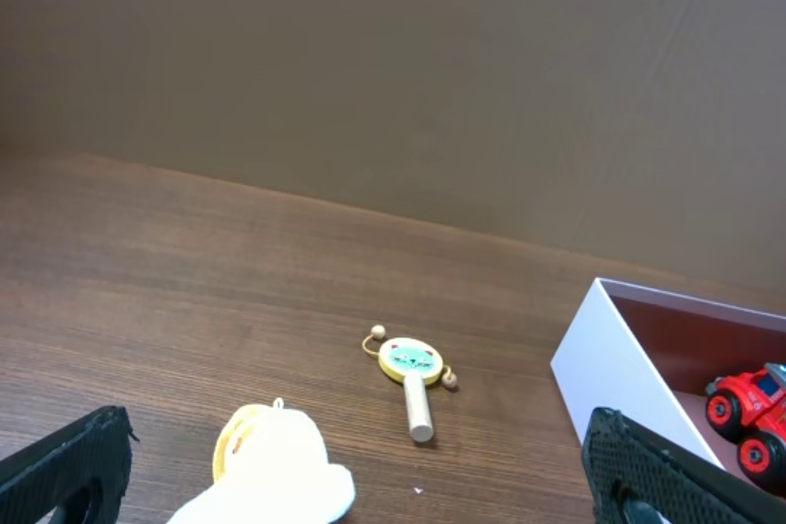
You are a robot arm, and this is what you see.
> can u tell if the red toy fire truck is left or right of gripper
Right.
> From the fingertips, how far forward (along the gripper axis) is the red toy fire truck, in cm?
~18.9 centimetres.
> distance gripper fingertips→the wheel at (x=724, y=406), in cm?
~40.4 centimetres.
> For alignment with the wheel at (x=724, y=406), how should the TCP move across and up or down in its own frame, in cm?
Right by 28.6 centimetres; down by 19.2 centimetres.
